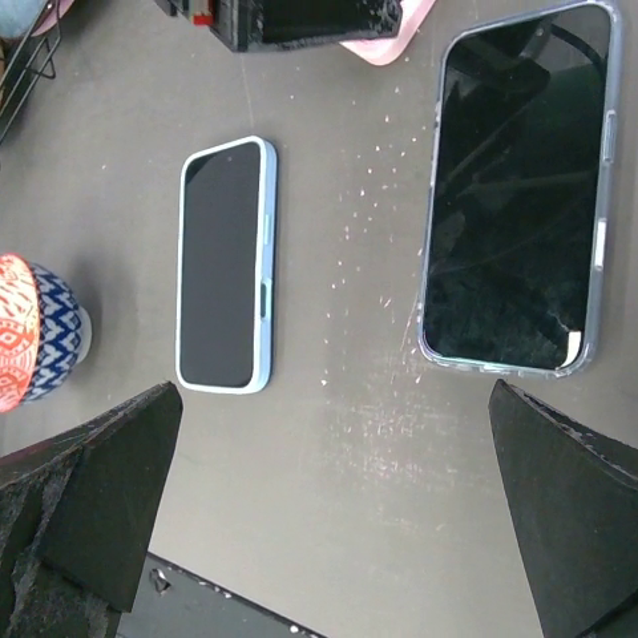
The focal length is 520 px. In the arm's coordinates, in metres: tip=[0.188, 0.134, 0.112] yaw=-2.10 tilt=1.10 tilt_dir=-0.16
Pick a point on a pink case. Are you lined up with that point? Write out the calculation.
Pink case: at (379, 52)
Going straight down, the gripper lands at: (473, 389)
Error right in the image ≈ -0.038 m
Error up in the image ≈ 0.168 m
Image right, in the arm's axes = (cos(yaw), sin(yaw)) = (cos(-2.10), sin(-2.10)) = (-0.505, -0.863)
Image up, in the arm's axes = (-sin(yaw), cos(yaw)) = (0.863, -0.505)
Move = error right * image right + error up * image up = -0.038 * (-0.505, -0.863) + 0.168 * (0.863, -0.505) = (0.164, -0.052) m
New position = tip + move = (0.188, 0.134) + (0.164, -0.052) = (0.352, 0.082) m
Length of the move = sqrt(0.164^2 + (-0.052)^2) = 0.172 m
Lined up (within 0.02 m)? 0.172 >= 0.02, so no
